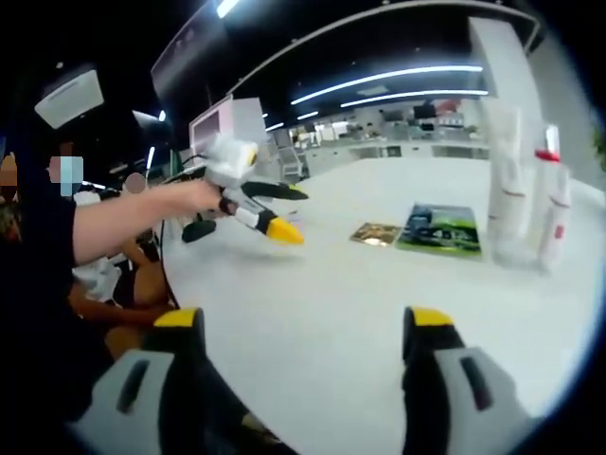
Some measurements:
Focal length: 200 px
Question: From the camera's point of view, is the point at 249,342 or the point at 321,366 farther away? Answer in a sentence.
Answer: Of the point at 321,366 and the point at 249,342, the one sitting further away is the point at 249,342.

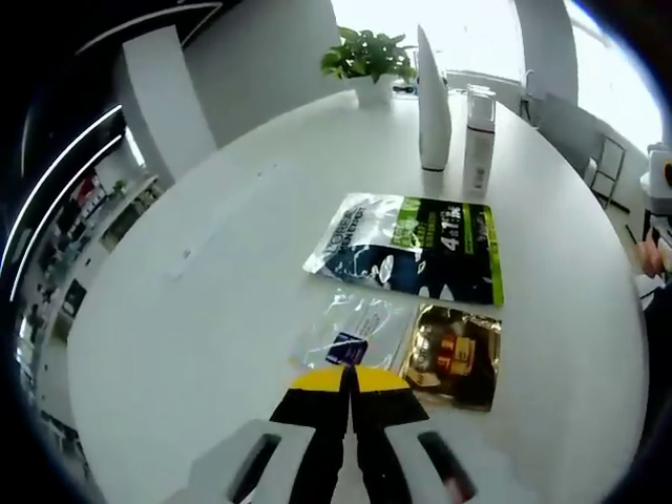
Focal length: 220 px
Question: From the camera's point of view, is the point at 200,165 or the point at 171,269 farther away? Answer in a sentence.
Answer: Of the point at 171,269 and the point at 200,165, the one sitting further away is the point at 200,165.

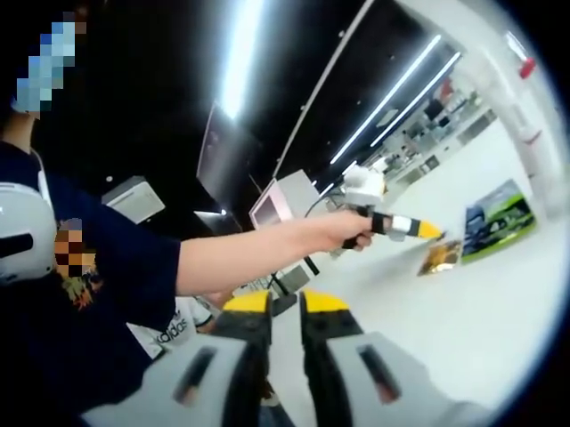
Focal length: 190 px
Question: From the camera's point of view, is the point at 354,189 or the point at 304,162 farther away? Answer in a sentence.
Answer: Of the point at 304,162 and the point at 354,189, the one sitting further away is the point at 304,162.

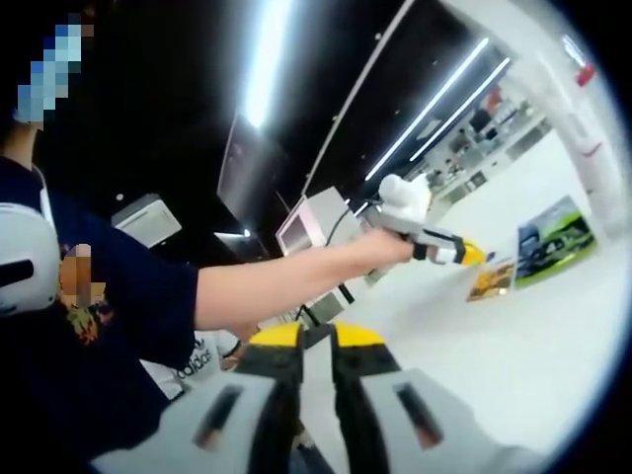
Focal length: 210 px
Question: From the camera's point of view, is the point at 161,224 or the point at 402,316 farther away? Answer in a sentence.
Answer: Of the point at 402,316 and the point at 161,224, the one sitting further away is the point at 161,224.

